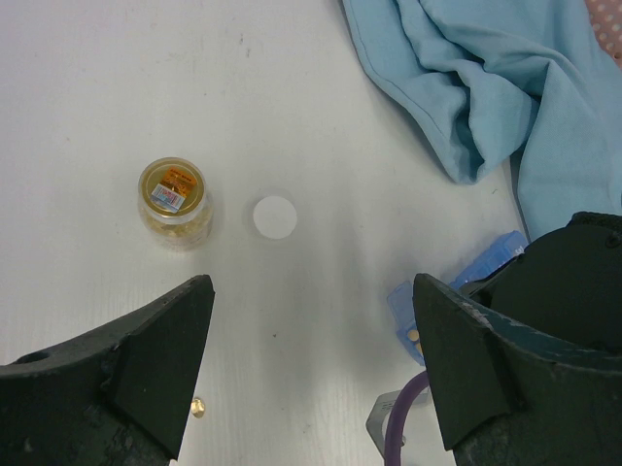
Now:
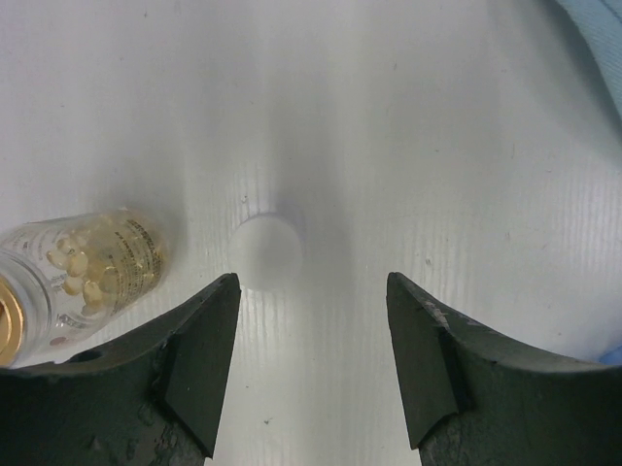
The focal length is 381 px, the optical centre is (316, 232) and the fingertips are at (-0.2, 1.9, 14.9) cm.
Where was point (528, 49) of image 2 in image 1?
[394, 127]
